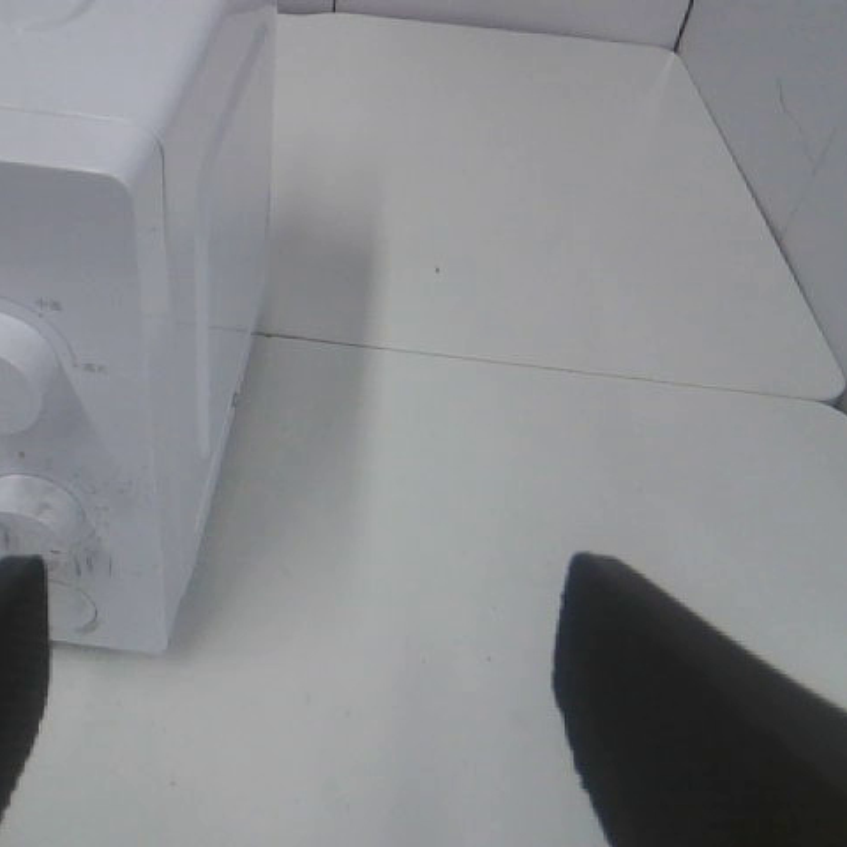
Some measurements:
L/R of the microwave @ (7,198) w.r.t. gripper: left
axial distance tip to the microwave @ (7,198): 14.5 centimetres
